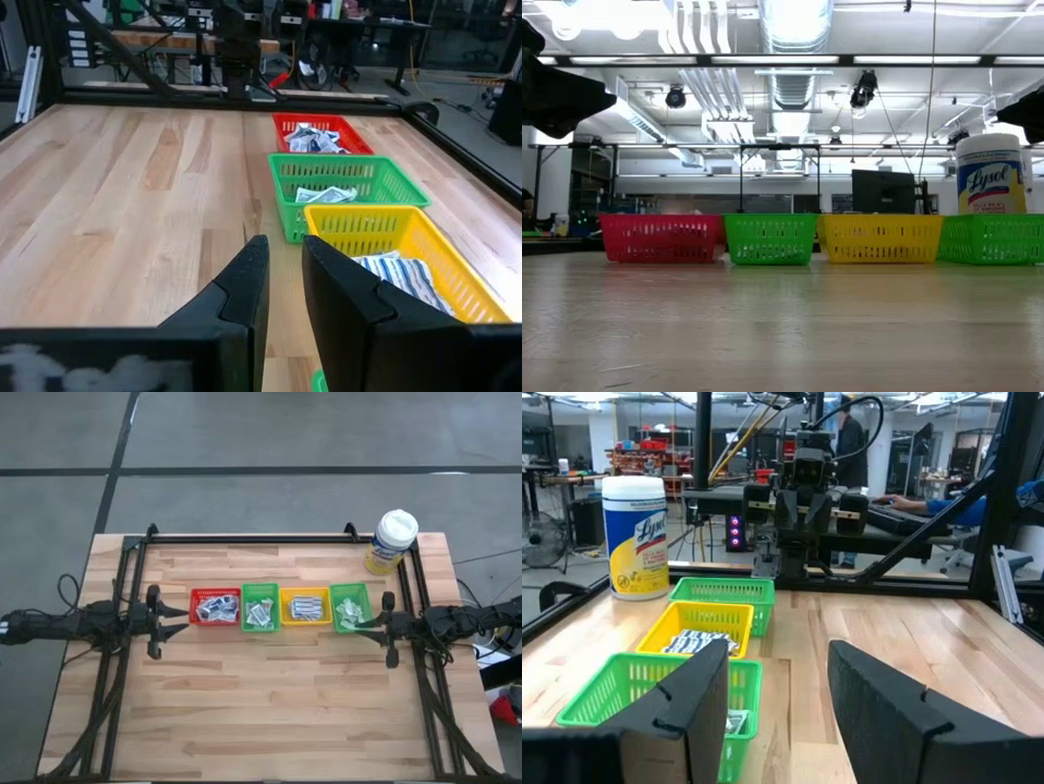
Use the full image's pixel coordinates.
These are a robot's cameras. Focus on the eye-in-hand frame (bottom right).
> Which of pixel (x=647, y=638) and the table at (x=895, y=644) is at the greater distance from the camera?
the table at (x=895, y=644)
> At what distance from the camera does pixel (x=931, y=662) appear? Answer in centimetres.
about 56.8 cm
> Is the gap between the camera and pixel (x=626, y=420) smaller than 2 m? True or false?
false
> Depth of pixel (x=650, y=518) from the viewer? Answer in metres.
about 0.688 m
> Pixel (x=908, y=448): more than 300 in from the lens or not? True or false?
false
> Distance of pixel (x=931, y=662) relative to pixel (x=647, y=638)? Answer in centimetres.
about 39.7 cm
